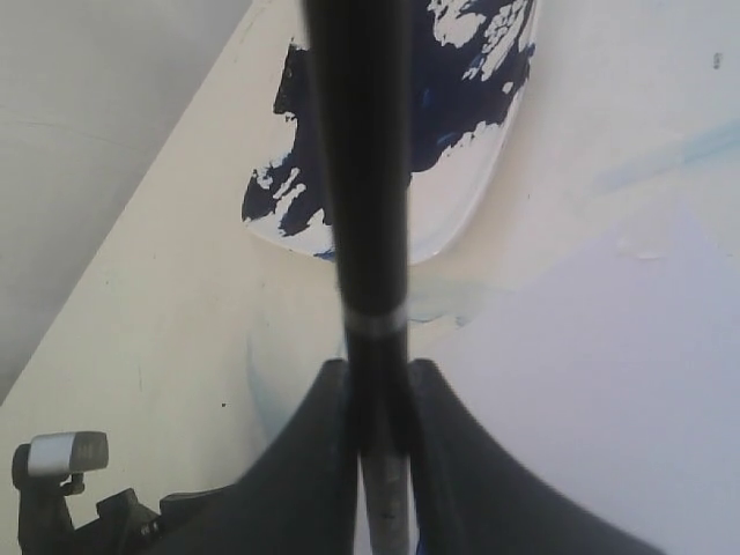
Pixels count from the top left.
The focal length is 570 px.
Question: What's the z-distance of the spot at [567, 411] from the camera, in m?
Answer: 0.244

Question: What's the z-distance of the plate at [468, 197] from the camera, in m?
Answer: 0.286

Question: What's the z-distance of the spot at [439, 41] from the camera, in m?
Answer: 0.354

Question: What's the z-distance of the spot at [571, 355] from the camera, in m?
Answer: 0.248

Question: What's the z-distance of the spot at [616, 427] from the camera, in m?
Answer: 0.227

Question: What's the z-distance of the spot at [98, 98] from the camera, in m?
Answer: 0.710

